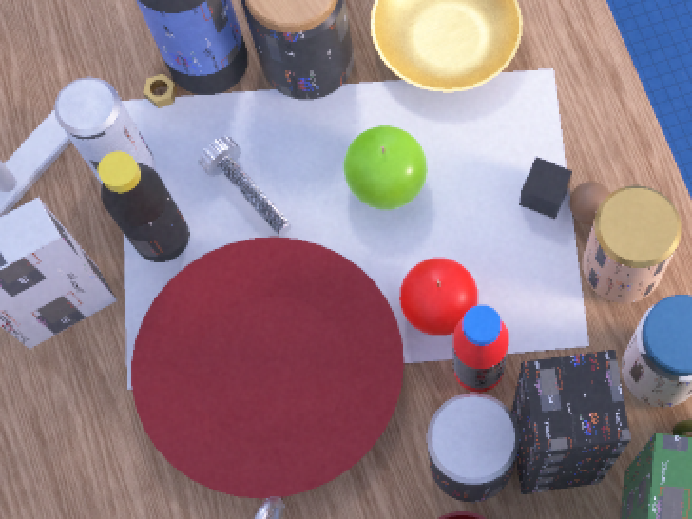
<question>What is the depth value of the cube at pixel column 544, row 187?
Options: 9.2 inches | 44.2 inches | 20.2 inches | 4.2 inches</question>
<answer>44.2 inches</answer>
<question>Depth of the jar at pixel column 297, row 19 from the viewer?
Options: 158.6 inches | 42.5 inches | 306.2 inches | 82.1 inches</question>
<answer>42.5 inches</answer>
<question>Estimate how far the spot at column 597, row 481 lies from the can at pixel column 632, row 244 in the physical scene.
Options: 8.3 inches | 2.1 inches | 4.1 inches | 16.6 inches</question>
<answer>8.3 inches</answer>
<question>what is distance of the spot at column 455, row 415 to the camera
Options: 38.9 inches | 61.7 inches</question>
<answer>38.9 inches</answer>
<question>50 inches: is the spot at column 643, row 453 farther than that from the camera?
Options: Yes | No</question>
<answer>No</answer>
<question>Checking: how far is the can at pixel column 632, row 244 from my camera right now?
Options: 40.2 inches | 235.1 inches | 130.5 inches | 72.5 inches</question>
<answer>40.2 inches</answer>
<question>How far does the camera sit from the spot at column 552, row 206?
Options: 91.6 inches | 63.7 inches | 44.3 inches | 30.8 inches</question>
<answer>44.3 inches</answer>
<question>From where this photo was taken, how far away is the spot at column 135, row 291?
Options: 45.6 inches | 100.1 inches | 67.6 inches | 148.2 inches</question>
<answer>45.6 inches</answer>
